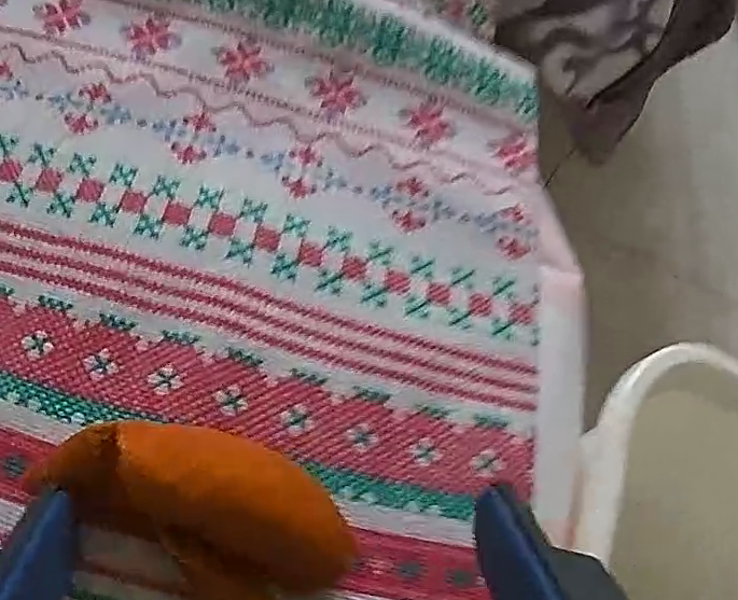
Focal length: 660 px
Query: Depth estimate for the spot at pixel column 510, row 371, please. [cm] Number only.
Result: 16.2
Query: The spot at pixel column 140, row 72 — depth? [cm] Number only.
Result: 17.0
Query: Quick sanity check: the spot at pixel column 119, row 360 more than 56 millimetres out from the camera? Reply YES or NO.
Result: YES
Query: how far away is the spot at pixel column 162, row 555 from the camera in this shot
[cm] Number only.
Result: 11.8
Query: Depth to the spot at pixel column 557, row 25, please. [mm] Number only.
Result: 316
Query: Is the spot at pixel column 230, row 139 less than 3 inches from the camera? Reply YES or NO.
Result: NO
